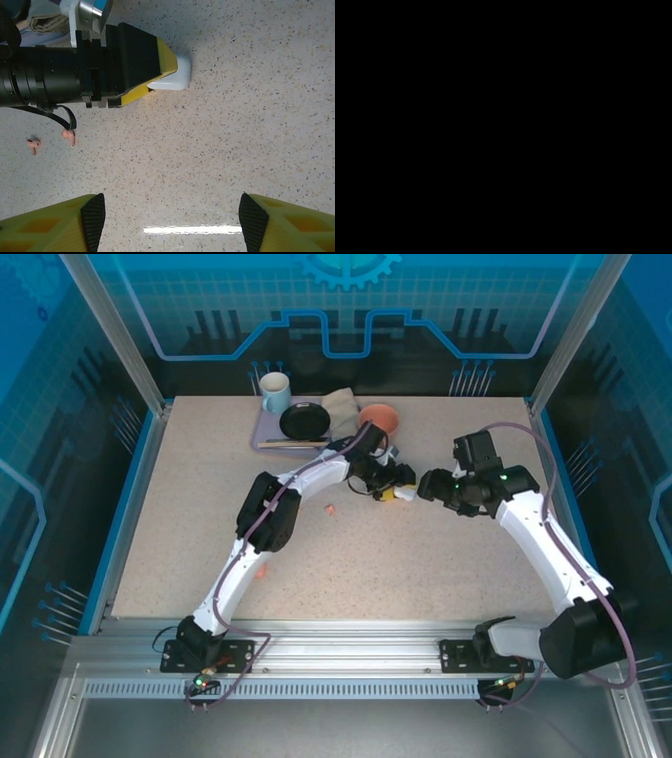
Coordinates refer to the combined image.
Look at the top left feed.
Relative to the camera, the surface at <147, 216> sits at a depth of 29.8 cm.
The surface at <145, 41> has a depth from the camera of 18.4 cm.
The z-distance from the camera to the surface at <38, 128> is 37.6 cm.
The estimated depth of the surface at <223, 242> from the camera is 26.0 cm.
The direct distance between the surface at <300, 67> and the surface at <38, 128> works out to 42.2 cm.
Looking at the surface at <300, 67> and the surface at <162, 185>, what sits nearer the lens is the surface at <300, 67>.
